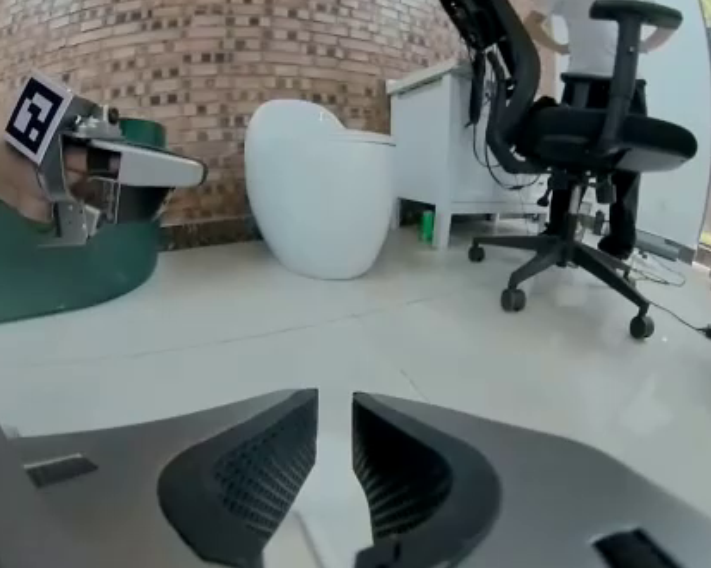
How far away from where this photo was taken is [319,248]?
2.484ft

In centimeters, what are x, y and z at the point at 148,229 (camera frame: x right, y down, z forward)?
(-68.5, -17.0, 70.5)

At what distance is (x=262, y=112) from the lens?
82.4 centimetres

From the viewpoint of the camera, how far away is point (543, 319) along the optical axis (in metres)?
0.616

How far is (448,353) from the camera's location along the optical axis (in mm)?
504

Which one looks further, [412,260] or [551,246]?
[412,260]

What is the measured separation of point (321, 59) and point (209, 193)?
85.3cm

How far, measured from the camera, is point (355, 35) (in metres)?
0.990

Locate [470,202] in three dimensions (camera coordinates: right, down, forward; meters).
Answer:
(0.533, -0.368, 1.106)

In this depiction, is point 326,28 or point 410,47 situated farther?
point 410,47

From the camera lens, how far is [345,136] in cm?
59.7

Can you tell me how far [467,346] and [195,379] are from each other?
0.529m

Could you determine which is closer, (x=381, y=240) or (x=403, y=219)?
(x=381, y=240)

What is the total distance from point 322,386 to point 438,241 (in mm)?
899

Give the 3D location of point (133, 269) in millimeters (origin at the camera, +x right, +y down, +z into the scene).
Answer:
(-706, -34, 668)

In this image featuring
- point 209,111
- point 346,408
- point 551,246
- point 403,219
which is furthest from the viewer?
point 403,219

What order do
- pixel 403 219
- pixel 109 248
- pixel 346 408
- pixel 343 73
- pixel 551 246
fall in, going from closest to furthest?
pixel 346 408 < pixel 109 248 < pixel 551 246 < pixel 343 73 < pixel 403 219

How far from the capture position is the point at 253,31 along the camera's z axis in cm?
81.2

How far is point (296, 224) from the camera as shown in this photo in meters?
0.744

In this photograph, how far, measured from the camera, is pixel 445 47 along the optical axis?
3.894ft

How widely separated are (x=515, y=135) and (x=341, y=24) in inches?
42.46

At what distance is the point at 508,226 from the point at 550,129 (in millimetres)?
1334

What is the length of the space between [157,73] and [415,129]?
1218 millimetres
